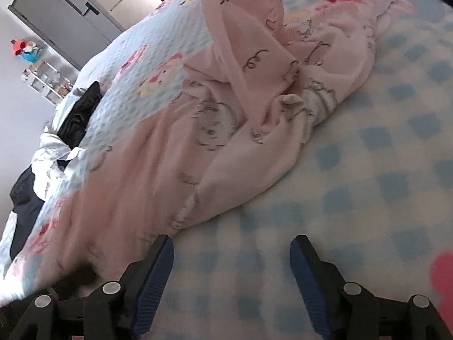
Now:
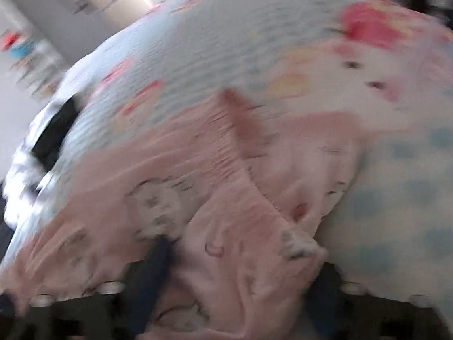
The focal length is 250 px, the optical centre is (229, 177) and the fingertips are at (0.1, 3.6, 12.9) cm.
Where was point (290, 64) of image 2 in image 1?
[287, 22]
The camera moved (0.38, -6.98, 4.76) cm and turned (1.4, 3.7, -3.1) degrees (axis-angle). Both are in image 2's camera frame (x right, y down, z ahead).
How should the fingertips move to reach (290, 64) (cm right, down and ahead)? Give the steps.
In image 1: (287, 22)
Lens distortion: too large to triangulate
Depth by eye: about 21.9 cm
Right of the camera: about 5.8 cm
Down from the camera: about -10.9 cm
From the fingertips = (right, down, depth) - fingertips = (5.8, -10.9, 21.9) - (0.1, 3.6, 12.9) = (5.7, -14.5, 9.0) cm
Between the fingers? no
